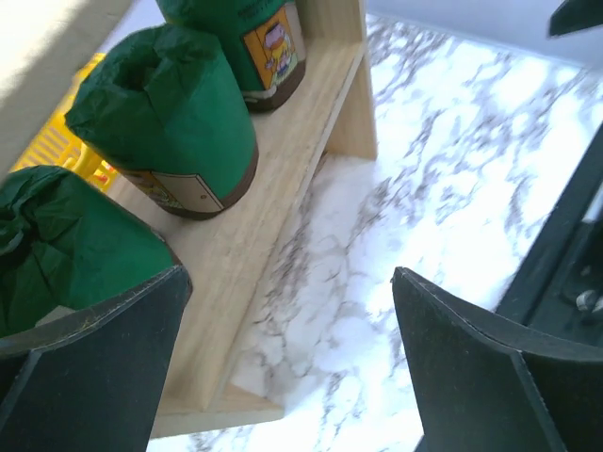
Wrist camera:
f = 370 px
> What's the distance from the claw tips to the green-wrapped roll at (160, 108) (inches)? Format: JSON
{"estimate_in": 6.0}
> Current distance from fingertips to the cartoon label at (185, 192) (inches)? Format: JSON
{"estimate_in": 6.8}
